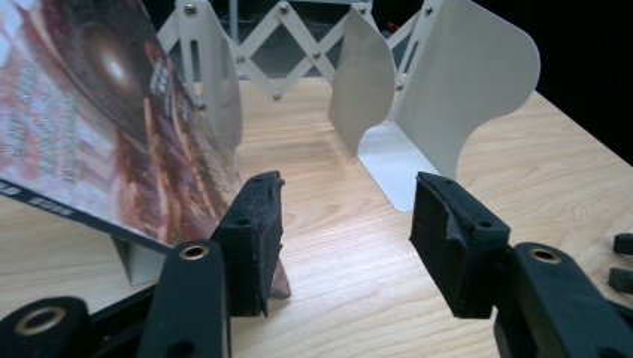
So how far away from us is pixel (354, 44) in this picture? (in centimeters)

30.6

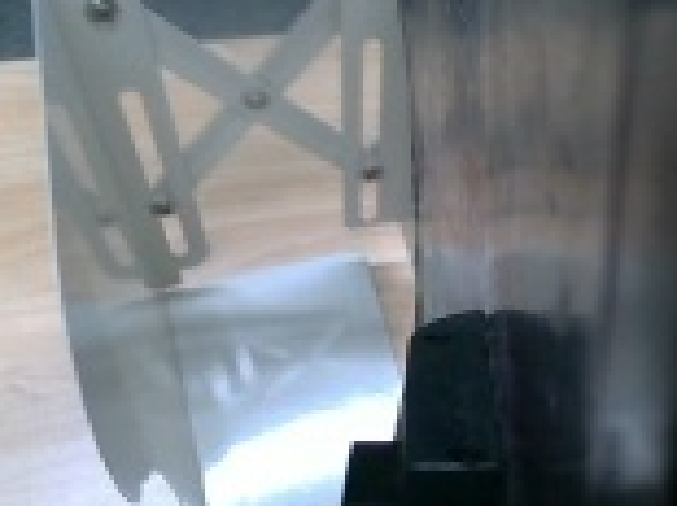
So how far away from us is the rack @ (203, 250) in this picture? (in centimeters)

39.0

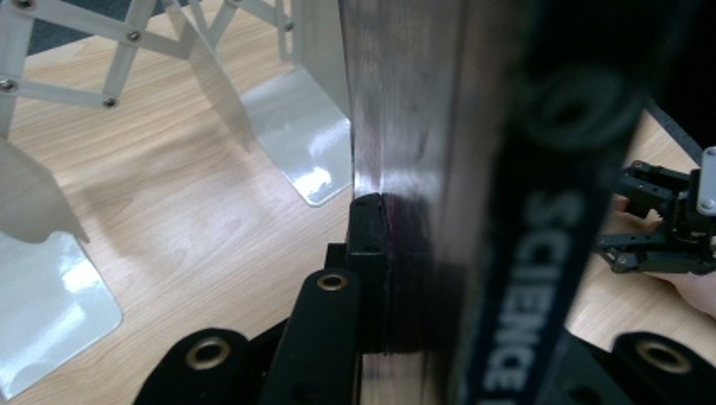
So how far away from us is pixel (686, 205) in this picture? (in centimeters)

28.6

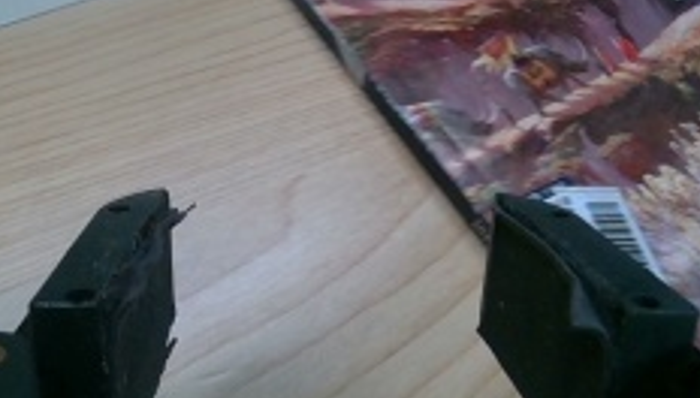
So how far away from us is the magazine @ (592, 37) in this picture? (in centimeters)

22.0

